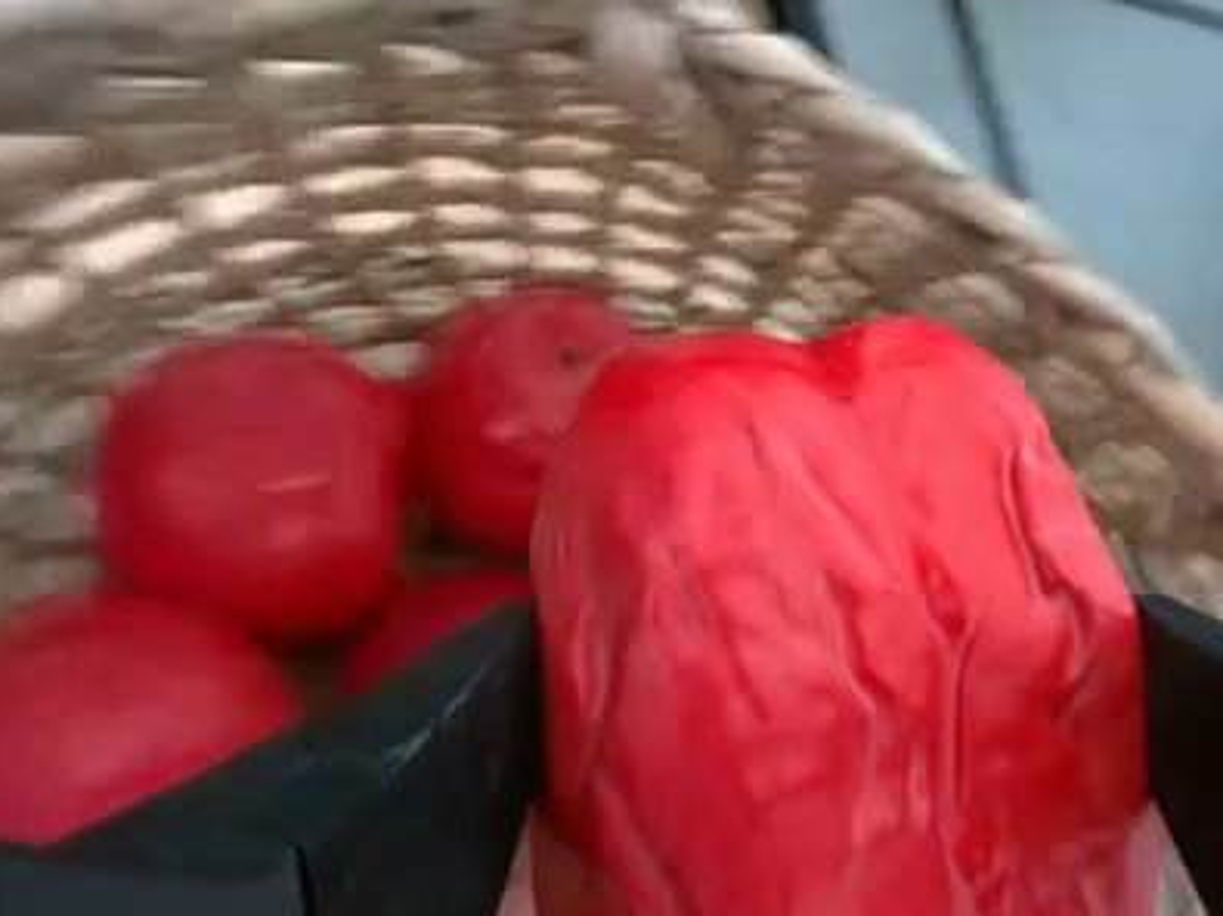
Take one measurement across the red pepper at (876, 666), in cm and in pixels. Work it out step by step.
True size ≈ 5.7 cm
Edge pixels: (546, 666), (1137, 666)
Size in the image = 1137 - 546 = 591 px
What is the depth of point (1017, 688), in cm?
9.3
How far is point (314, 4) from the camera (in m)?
0.131
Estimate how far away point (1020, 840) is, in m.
0.093
